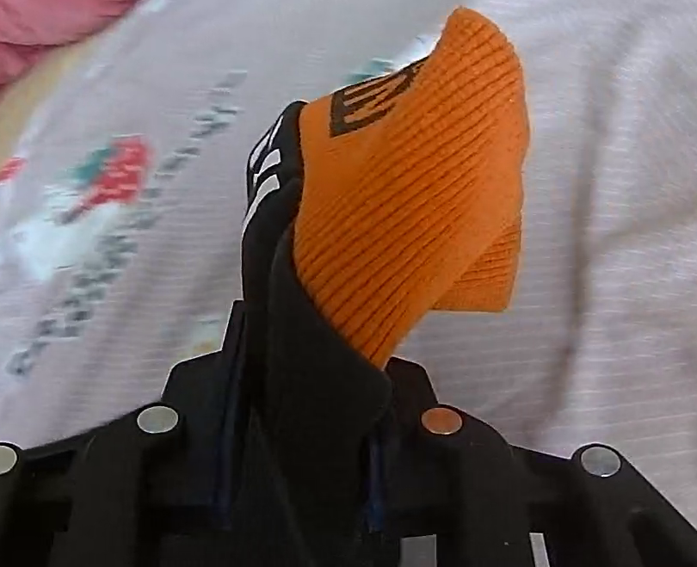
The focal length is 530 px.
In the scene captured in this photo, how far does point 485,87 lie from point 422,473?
0.062 m

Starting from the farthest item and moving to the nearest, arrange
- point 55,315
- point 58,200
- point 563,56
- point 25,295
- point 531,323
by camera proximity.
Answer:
point 58,200 > point 25,295 > point 55,315 > point 563,56 > point 531,323

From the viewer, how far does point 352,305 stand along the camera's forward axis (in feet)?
0.274

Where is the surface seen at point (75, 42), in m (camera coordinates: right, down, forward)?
(-0.490, -0.419, 0.783)

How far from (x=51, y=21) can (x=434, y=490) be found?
0.983 metres

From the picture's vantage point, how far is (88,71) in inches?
22.11

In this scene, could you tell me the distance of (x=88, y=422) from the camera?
0.243 metres

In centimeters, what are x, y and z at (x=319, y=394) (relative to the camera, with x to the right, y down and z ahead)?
(-0.4, 1.8, 8.4)

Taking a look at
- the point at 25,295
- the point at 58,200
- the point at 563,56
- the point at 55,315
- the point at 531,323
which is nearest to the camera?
the point at 531,323

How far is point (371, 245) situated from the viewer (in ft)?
0.270

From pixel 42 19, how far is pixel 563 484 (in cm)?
102.4

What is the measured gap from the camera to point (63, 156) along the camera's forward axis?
0.444 metres

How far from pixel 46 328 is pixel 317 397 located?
29.1cm

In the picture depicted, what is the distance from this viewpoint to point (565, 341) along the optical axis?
157 millimetres

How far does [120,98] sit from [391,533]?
1.605 ft

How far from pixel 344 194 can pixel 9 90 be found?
1.165 meters

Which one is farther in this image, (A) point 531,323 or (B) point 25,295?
(B) point 25,295

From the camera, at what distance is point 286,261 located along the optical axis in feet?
0.284

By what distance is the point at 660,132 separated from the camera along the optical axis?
16.7 cm

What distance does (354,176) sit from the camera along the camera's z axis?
8.4cm

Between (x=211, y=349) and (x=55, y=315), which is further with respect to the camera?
(x=55, y=315)

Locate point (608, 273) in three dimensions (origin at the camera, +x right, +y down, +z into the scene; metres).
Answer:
(0.084, 0.000, 0.156)

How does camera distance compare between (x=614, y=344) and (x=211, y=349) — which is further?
(x=211, y=349)
